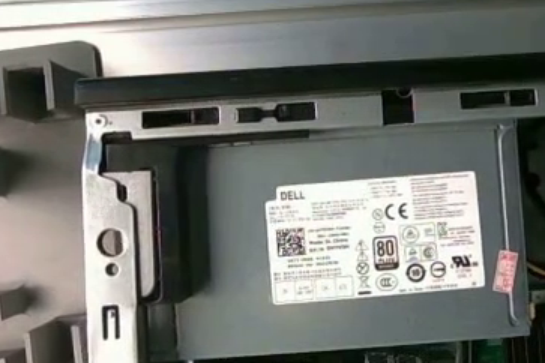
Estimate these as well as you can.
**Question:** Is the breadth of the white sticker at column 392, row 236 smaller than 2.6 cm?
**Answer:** no

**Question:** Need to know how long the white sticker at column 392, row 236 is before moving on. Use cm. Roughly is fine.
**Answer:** 8 cm

